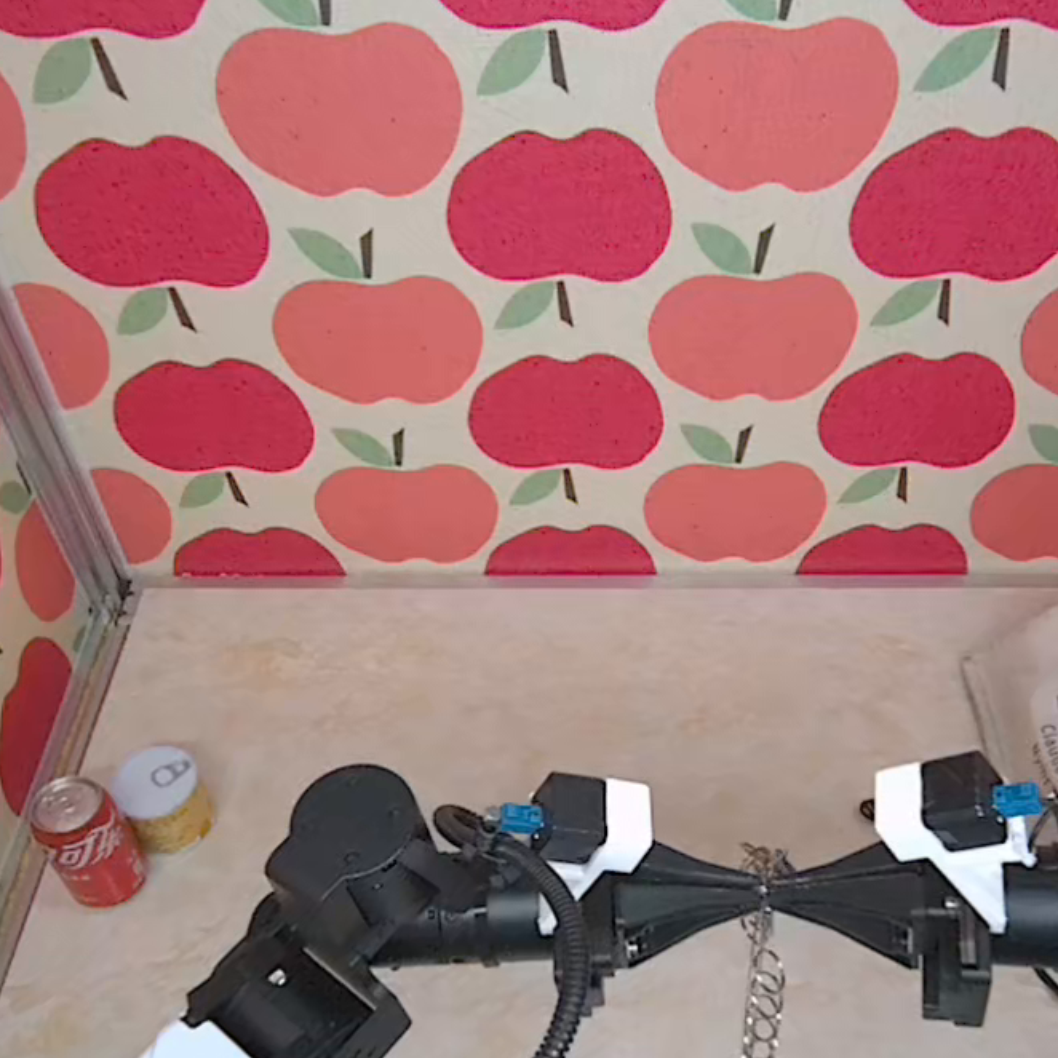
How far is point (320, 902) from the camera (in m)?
0.494
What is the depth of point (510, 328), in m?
1.065
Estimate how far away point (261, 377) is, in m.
1.095
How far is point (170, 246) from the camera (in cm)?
100.8
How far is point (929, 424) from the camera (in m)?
1.141
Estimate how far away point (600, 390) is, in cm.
111.4
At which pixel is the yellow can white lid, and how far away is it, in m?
(160, 788), 1.012 m
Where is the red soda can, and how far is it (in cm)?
(96, 851), 93.1 cm
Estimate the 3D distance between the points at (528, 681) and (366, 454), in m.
0.278
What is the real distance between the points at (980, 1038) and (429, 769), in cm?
53.1
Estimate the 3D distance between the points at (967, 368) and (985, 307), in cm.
6.5
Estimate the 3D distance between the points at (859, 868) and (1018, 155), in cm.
69.2
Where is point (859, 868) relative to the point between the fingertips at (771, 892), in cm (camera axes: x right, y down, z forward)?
3.7, -1.6, -2.7
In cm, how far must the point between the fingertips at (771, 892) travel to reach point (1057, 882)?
13.2
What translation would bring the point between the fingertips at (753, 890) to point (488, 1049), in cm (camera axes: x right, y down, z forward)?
-16.5, 17.8, 32.5
